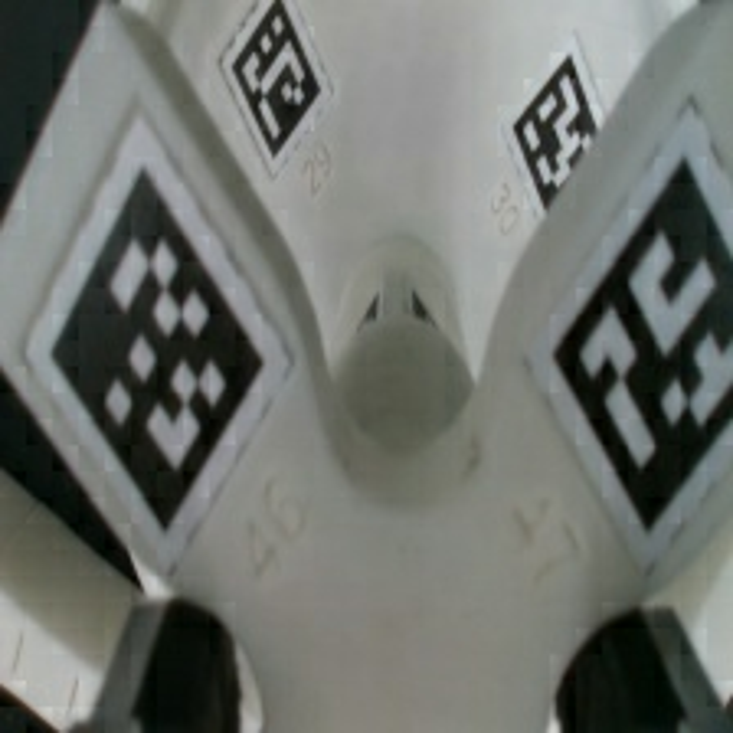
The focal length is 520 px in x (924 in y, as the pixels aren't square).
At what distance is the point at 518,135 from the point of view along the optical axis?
16.4 cm

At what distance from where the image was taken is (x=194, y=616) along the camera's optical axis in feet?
0.233

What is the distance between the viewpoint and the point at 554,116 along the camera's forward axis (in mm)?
163

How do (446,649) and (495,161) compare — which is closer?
(446,649)

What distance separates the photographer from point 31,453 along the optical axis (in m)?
0.189

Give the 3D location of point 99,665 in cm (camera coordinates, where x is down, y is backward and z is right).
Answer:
(6.0, -18.2, -9.5)

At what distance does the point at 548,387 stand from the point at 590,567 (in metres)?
0.016

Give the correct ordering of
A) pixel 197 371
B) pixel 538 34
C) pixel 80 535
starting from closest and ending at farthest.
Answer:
pixel 197 371 → pixel 538 34 → pixel 80 535

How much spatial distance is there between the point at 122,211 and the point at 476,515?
4.6cm

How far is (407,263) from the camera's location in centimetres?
15.1

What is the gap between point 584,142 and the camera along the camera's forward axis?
0.164 metres

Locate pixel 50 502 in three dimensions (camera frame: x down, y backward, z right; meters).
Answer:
(0.030, -0.193, -0.120)

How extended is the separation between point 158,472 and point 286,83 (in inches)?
4.48

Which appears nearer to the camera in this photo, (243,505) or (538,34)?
(243,505)

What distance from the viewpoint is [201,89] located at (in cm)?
16.3

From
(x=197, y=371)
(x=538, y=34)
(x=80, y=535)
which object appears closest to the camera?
(x=197, y=371)

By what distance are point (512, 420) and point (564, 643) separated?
0.020 m

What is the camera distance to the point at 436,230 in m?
0.170

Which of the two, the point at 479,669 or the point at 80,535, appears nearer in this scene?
the point at 479,669

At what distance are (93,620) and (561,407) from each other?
0.182 meters

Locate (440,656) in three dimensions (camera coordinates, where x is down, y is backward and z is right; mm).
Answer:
(22, -69, 9)

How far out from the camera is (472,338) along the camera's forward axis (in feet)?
0.578

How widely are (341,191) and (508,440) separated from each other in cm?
11.6
